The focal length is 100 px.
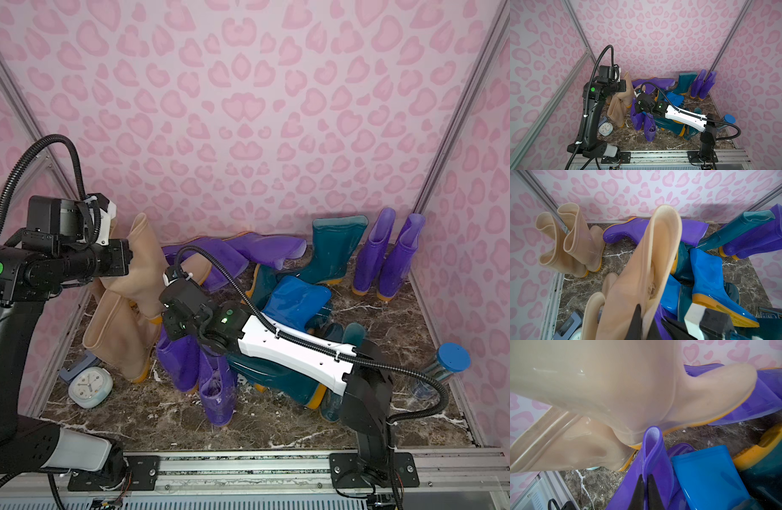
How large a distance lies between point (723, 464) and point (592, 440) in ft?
1.001

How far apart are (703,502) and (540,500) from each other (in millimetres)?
583

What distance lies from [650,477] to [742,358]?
536 millimetres

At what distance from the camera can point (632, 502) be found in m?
0.062

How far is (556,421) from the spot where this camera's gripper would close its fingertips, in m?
0.139

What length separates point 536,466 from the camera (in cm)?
13.7

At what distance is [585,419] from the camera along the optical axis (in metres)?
0.153

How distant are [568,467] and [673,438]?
30.8cm

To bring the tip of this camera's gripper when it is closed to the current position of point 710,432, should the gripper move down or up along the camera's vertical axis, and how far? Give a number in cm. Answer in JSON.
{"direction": "up", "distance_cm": 2.6}

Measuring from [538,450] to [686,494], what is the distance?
11.00 inches

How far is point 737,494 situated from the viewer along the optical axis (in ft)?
0.683

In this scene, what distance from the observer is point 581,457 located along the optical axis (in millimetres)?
190

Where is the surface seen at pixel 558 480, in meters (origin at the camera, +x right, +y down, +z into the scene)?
(-0.362, 0.213, 0.397)

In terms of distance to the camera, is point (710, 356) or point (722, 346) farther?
point (710, 356)

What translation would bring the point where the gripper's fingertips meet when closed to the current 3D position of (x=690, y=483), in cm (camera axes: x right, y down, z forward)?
(10.7, 7.6, 12.6)

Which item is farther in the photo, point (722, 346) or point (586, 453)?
point (722, 346)

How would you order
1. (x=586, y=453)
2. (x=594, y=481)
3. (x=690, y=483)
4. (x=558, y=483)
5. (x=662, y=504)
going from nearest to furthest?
(x=662, y=504) < (x=586, y=453) < (x=690, y=483) < (x=594, y=481) < (x=558, y=483)

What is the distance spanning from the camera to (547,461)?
145mm

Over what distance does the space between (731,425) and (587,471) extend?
22.08 inches

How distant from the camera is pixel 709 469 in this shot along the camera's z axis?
0.231 meters

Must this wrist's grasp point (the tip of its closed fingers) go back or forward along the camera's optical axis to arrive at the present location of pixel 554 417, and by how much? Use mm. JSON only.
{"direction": "forward", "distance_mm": 42}

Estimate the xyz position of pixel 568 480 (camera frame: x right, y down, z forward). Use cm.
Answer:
(-31.3, 21.0, 38.7)

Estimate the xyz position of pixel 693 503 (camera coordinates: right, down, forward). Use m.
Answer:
(0.105, 0.159, 0.207)

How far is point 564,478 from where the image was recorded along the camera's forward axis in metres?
0.395

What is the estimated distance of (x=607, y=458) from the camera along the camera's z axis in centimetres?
25.1

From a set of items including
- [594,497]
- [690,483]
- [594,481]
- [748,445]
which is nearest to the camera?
[690,483]

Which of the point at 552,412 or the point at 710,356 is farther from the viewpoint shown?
the point at 710,356
